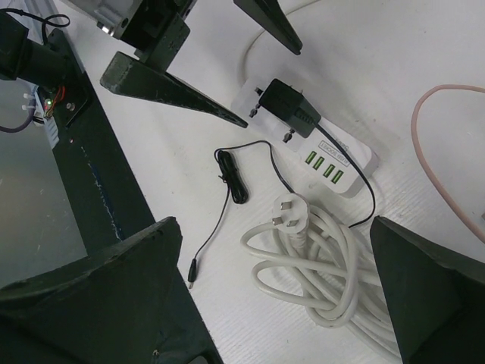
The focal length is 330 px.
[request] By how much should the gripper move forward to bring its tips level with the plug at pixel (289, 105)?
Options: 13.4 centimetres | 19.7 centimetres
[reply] 13.4 centimetres
